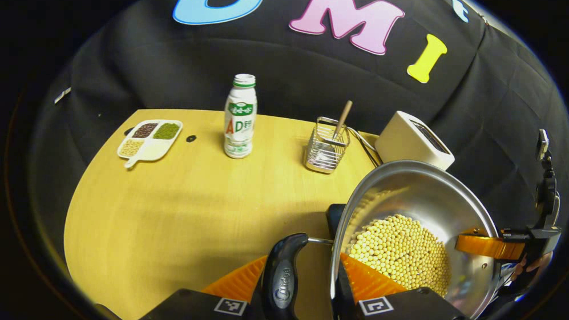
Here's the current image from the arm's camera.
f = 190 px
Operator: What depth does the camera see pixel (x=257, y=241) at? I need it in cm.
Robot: Roughly 26.6 cm.
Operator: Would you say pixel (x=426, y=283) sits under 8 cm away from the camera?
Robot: Nope.
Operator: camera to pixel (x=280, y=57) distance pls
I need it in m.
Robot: 0.527 m, roughly.
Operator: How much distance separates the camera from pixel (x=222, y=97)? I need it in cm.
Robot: Maybe 60.6 cm.
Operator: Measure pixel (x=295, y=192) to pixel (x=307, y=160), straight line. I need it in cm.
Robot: Around 9.5 cm.
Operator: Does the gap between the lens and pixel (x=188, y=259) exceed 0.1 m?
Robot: Yep.
